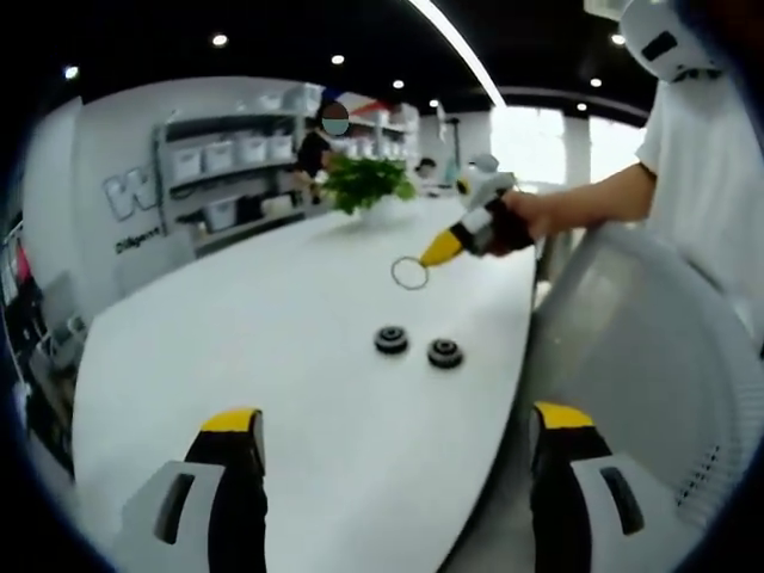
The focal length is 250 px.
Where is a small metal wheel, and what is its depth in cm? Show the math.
Pixel: (390, 339)
Endpoints: (375, 340), (407, 340)
Apparent size = 407 − 375 = 32 px
Actual size ≈ 4.0 cm
Depth = focal length × actual size ÷ apparent size = 250 × 4.0 ÷ 32 = 31.2 cm
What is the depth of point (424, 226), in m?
0.949
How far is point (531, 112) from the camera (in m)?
3.585
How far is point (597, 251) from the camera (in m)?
0.254
